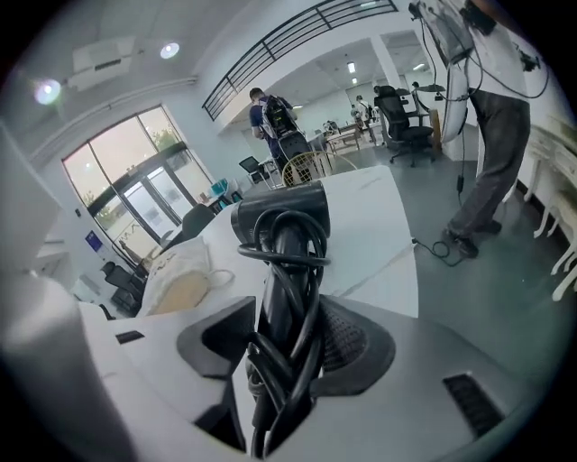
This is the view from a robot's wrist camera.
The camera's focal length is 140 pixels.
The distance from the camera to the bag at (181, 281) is 20 cm.
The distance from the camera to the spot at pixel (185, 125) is 325 cm.
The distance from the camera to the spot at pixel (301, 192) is 13 cm.
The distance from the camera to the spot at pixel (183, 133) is 325 cm.
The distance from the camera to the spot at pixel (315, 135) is 189 cm.
